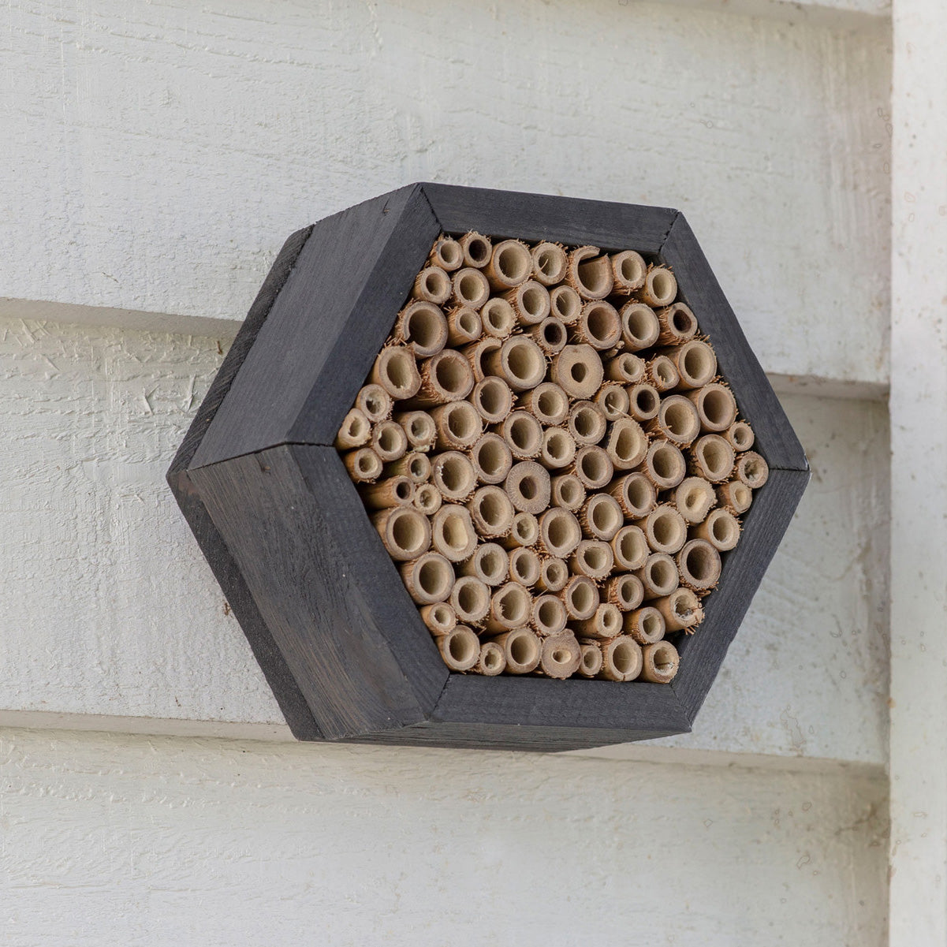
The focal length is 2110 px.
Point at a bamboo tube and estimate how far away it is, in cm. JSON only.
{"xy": [403, 532], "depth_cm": 66.3}
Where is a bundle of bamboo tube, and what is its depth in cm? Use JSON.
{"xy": [551, 460], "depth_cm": 68.3}
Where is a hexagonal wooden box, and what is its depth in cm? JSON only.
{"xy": [329, 529], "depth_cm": 65.1}
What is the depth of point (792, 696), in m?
0.826
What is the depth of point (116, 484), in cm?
74.1
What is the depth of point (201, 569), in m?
0.746
